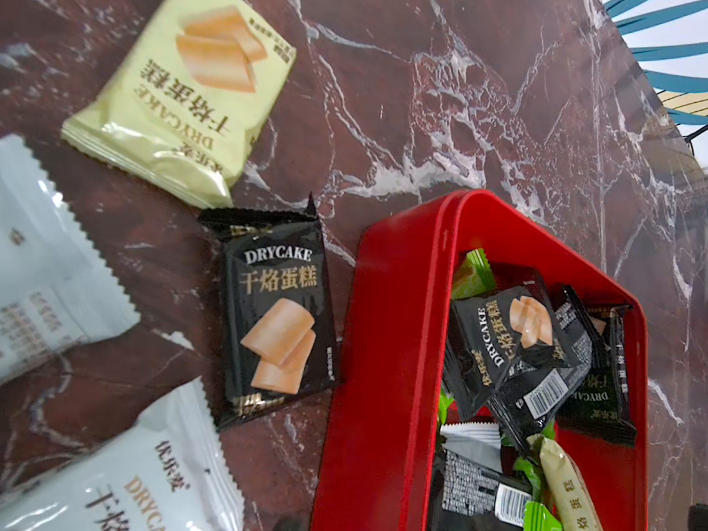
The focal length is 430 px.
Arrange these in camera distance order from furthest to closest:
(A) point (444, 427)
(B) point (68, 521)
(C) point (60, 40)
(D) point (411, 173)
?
(D) point (411, 173)
(A) point (444, 427)
(C) point (60, 40)
(B) point (68, 521)

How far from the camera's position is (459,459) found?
187 mm

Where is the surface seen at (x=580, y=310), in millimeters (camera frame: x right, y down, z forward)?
(137, 26, 251)

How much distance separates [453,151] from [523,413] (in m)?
0.147

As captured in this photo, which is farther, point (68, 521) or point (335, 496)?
point (335, 496)

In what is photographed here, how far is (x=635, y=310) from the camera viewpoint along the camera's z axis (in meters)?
0.259

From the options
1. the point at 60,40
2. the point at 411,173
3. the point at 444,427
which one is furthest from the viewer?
the point at 411,173

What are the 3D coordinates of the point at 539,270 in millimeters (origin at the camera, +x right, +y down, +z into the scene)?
(108, 3, 242)

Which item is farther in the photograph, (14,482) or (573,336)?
(573,336)

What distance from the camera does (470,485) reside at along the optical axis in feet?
0.612

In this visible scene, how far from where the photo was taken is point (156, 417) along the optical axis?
0.457 feet

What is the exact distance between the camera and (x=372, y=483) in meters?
0.151

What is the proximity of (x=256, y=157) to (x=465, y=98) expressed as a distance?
153 millimetres

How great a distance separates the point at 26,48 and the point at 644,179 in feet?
1.679

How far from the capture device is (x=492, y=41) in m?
0.300

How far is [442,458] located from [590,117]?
0.331 metres

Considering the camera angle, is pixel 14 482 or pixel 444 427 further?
pixel 444 427

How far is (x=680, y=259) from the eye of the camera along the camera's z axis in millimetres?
485

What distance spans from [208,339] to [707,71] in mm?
637

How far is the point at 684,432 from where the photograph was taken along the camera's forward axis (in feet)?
1.409

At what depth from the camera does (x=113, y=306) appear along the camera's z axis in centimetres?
13.5

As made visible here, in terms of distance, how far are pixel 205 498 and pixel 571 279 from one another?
0.703 feet

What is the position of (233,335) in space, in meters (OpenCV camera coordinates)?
(-0.041, 0.023, 0.151)
